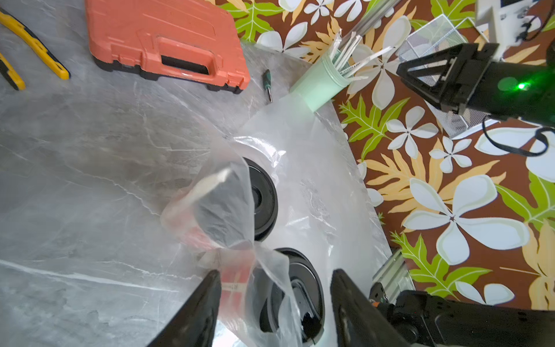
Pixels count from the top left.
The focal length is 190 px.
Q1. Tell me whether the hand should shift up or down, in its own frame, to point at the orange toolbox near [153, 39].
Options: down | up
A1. up

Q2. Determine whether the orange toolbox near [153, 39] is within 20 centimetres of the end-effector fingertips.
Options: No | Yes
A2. No

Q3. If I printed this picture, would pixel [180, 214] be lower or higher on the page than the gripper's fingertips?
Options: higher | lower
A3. higher

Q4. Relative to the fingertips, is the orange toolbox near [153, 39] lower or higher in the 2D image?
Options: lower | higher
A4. higher

